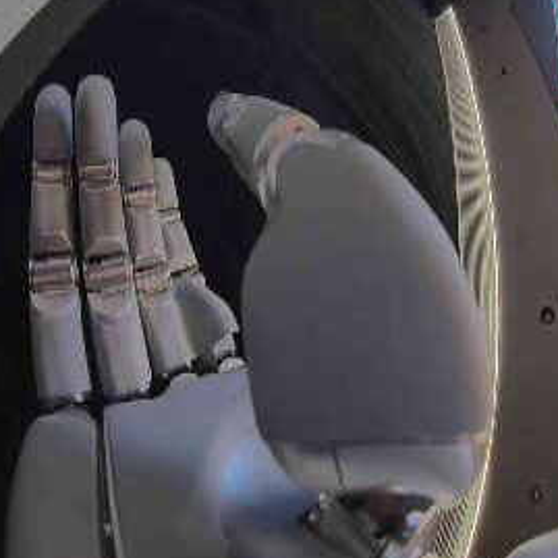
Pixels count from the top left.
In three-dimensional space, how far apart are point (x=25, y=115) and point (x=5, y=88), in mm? 44 millimeters
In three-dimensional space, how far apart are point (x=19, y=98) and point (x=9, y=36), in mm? 87 millimeters
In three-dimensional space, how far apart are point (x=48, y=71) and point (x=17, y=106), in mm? 49 millimeters
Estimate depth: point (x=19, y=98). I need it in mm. 174 millimeters
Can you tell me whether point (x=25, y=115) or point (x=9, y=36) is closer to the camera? Point (x=9, y=36)
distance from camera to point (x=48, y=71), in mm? 196 millimeters
